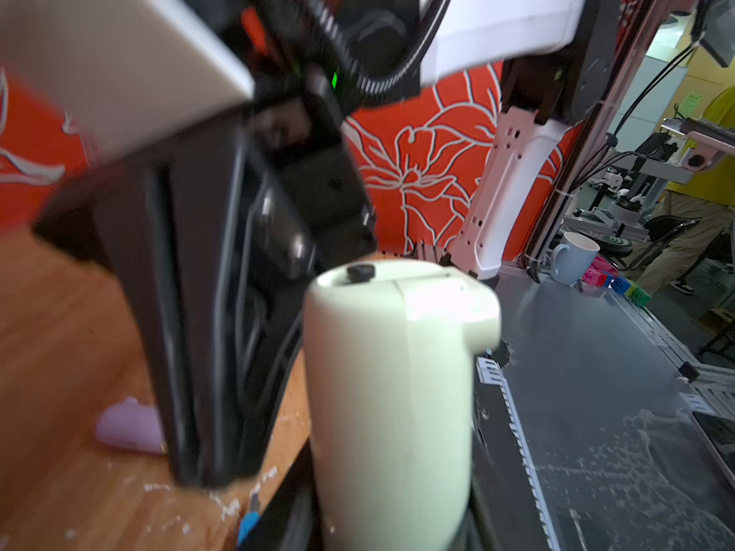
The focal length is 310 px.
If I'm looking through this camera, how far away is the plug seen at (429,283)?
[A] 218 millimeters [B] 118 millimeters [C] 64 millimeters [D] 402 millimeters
C
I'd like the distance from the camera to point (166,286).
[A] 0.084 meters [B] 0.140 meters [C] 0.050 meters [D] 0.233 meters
A
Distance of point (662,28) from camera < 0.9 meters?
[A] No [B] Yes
B
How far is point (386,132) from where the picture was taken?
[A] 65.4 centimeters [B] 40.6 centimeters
A
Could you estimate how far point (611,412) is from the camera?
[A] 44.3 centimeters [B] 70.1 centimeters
A
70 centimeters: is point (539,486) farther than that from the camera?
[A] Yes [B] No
B
